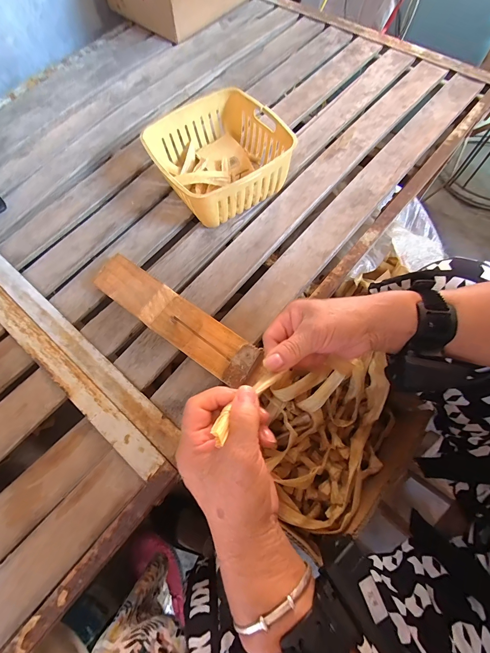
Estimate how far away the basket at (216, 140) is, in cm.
45.3
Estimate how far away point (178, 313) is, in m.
0.32
